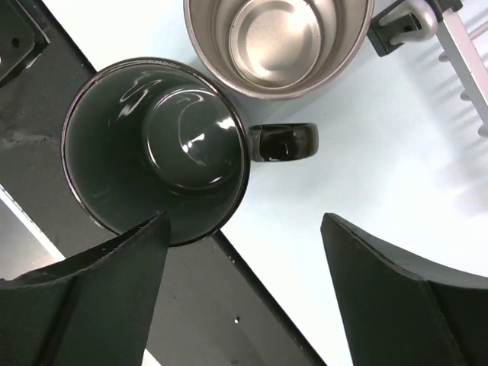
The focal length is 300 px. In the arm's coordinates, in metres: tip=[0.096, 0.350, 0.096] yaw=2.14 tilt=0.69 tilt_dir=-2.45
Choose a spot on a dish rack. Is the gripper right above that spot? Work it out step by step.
Dish rack: at (407, 26)
Where the gripper would land: (257, 185)
Gap right in the image ≈ 0.078 m
Gap up in the image ≈ 0.092 m
Image right, in the arm's axes = (cos(yaw), sin(yaw)) = (cos(2.14), sin(2.14)) = (-0.539, 0.842)
Image up, in the arm's axes = (-sin(yaw), cos(yaw)) = (-0.842, -0.539)
Move = gap right × image right + gap up × image up = 0.078 × (-0.539, 0.842) + 0.092 × (-0.842, -0.539) = (-0.120, 0.016) m
Target = tip + move = (0.096, 0.350) + (-0.120, 0.016) = (-0.024, 0.366) m
Distance to move = √((-0.120)² + 0.016²) = 0.121 m
Lined up (within 0.02 m)? 0.121 ≥ 0.02, so no
